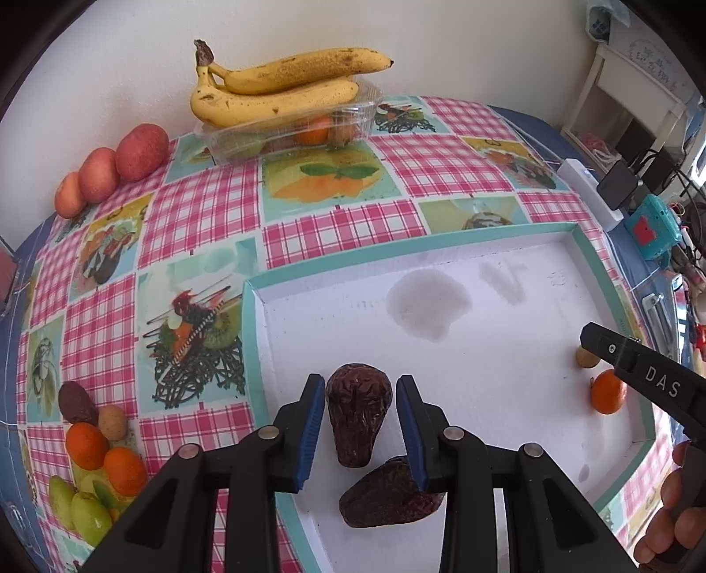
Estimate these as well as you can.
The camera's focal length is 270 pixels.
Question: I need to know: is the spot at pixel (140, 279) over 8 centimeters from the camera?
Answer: yes

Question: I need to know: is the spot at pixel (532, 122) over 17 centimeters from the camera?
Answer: yes

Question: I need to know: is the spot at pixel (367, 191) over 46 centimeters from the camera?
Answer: no

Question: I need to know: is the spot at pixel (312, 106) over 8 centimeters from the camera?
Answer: yes

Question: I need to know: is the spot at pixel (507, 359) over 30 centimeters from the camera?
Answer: no

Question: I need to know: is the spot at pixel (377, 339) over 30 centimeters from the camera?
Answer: no

